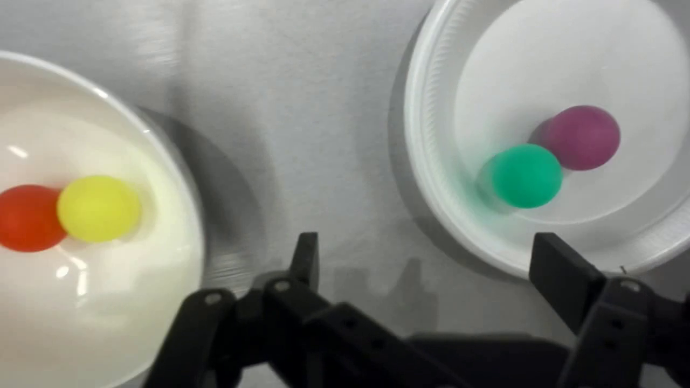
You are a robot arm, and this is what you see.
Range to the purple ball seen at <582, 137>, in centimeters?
21.9 cm

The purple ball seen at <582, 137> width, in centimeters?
3.7 cm

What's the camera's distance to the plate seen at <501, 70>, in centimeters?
24.5 cm

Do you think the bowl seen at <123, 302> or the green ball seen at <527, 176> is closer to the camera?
the green ball

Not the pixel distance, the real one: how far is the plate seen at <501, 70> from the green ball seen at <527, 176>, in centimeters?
7.1 cm

